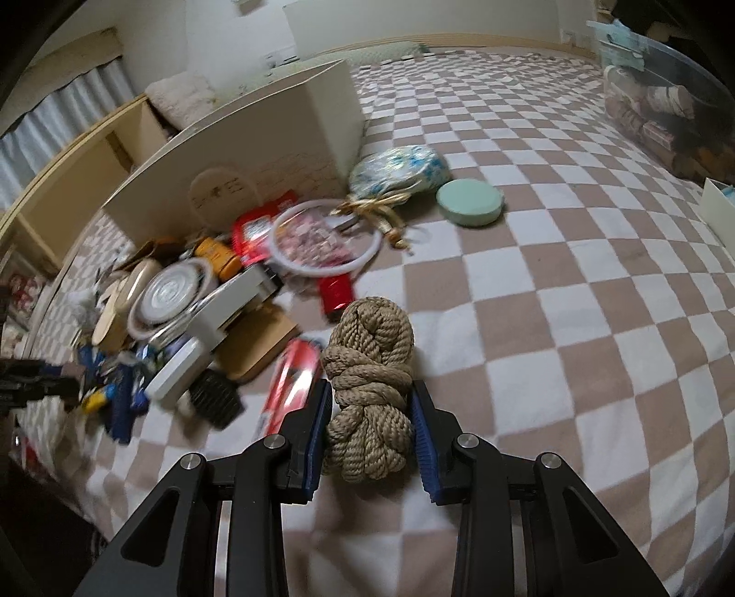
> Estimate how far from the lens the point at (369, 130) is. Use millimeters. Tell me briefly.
In camera coordinates, the point at (369, 130) has a depth of 348 millimeters.
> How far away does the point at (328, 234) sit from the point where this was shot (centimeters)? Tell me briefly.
The point at (328, 234) appears at a camera distance of 19.6 centimeters.
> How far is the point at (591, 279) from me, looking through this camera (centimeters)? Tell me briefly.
Seen from the camera, the point at (591, 279) lies at a depth of 13.6 centimeters.
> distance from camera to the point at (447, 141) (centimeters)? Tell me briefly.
The estimated depth of the point at (447, 141) from the camera is 27.7 centimeters.
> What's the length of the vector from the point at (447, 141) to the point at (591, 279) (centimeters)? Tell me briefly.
Measured point to point, the point at (447, 141) and the point at (591, 279) are 23.4 centimeters apart.
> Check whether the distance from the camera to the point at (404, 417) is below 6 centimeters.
No.
